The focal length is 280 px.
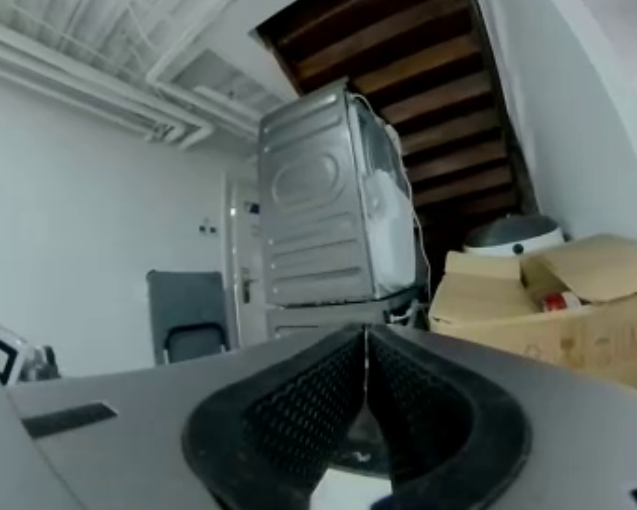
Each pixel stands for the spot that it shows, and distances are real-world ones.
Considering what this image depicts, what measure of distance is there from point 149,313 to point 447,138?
2413 mm

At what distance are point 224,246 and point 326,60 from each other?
1804mm

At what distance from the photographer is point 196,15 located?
1318mm

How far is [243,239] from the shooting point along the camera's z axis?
2745 millimetres

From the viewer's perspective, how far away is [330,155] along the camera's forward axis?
97.5 cm

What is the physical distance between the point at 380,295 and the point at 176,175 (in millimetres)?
2122

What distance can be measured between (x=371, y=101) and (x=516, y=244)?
1.282 m

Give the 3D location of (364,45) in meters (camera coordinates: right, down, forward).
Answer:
(0.227, -1.215, 1.331)

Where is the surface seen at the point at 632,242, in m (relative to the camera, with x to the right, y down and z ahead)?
(0.792, 0.028, 0.463)

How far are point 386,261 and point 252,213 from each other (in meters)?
2.192

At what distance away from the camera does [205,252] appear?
2441 mm

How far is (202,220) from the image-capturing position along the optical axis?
2.445 meters

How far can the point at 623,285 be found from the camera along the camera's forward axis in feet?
1.044

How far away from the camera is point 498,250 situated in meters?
1.150

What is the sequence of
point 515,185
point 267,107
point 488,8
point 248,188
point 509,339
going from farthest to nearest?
point 248,188 > point 267,107 > point 515,185 > point 488,8 > point 509,339

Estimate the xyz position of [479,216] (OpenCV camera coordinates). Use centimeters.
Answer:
(143.5, -29.3, 224.7)

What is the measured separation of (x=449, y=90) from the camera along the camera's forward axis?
1451mm

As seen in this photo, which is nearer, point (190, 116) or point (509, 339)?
point (509, 339)

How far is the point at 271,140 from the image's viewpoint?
1.149 m

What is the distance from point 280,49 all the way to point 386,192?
1.253m

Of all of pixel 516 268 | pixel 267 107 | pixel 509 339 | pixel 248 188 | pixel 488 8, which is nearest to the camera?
pixel 509 339

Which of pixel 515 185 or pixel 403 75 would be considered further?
pixel 515 185

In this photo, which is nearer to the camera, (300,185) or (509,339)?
(509,339)
